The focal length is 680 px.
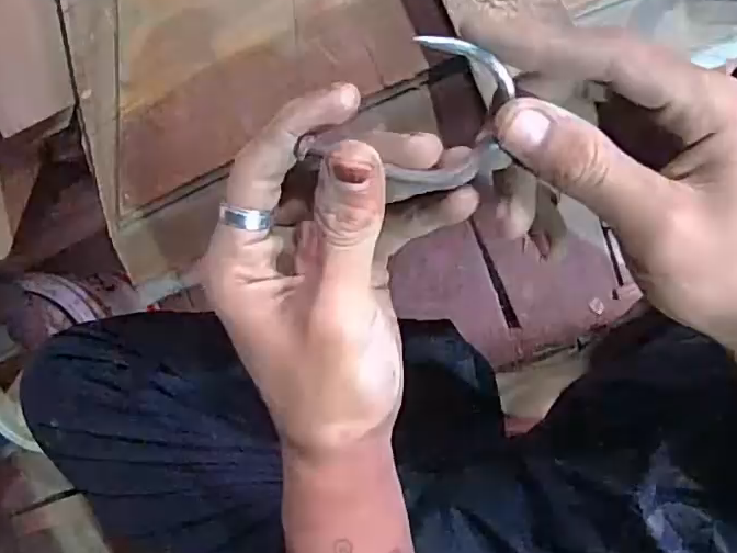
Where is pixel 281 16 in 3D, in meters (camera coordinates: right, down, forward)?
(-0.040, -0.125, 0.306)

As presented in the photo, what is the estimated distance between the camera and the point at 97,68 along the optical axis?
13.47 inches

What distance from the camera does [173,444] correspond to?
456 mm

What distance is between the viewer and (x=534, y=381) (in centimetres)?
48.8

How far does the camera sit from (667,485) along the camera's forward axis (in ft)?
1.017

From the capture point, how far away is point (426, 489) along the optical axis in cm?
40.1

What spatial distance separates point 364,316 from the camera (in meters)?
0.233

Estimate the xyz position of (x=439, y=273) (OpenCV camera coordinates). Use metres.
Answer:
(0.106, -0.004, 1.007)

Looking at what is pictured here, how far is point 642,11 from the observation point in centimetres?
27.2

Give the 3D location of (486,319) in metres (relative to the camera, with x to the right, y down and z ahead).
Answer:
(0.176, 0.064, 0.996)

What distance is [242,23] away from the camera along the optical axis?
0.311m

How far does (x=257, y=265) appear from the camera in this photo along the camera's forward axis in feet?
0.790
